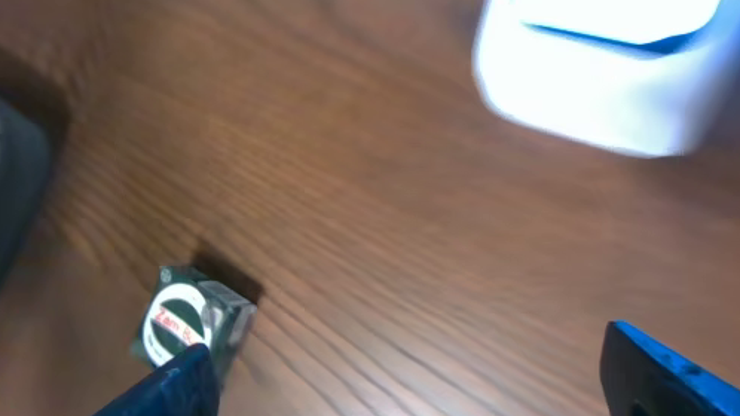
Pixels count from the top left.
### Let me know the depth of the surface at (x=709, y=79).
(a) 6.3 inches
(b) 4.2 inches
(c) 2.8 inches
(a)

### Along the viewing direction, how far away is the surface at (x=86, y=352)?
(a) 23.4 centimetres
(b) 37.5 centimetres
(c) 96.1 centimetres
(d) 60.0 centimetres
(b)

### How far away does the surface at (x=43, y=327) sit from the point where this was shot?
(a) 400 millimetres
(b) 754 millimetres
(a)

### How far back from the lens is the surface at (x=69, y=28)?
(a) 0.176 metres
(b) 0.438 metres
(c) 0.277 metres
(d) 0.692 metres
(b)

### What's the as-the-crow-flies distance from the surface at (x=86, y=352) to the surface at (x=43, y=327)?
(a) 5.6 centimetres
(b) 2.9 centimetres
(a)

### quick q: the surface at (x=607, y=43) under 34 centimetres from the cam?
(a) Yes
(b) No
(a)

